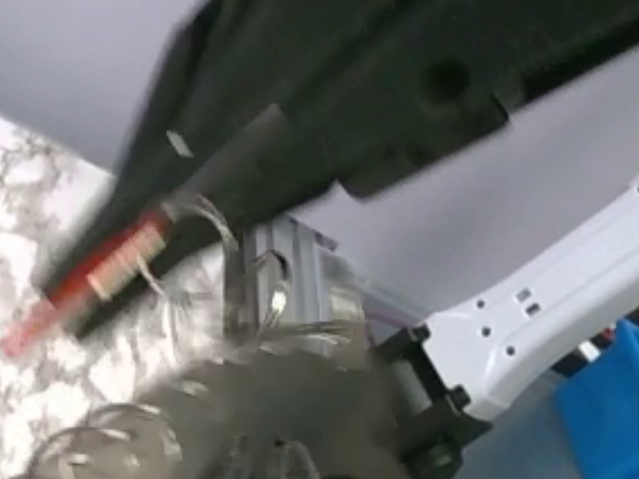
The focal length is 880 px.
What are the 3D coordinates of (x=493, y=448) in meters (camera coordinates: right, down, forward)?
(0.161, 0.193, 0.800)

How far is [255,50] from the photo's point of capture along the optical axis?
15.5 cm

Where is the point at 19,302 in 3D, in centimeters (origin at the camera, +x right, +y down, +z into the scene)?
(-19.4, 4.1, 56.2)

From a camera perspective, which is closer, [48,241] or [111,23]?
[48,241]

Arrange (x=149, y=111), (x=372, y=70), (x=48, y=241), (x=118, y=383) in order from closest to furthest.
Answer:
(x=372, y=70)
(x=149, y=111)
(x=118, y=383)
(x=48, y=241)

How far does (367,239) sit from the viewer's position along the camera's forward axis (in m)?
0.855

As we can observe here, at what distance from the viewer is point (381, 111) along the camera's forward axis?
158 mm

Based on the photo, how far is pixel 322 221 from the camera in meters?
0.841

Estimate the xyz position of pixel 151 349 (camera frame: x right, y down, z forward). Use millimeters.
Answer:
(-117, 77, 610)

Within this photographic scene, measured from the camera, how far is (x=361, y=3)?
0.154 metres

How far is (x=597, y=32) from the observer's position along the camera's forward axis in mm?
149

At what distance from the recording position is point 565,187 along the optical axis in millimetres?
842

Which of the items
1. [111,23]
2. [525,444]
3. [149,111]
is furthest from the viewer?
[525,444]

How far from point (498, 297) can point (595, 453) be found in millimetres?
418

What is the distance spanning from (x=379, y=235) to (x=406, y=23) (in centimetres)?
70.1

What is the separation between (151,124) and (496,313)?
366mm

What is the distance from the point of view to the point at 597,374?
89.3 cm

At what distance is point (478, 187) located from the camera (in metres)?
0.832

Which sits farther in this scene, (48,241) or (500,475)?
(500,475)

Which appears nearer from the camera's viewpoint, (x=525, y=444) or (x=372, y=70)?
(x=372, y=70)

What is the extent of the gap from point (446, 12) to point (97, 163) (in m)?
0.656

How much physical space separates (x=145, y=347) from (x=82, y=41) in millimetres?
257
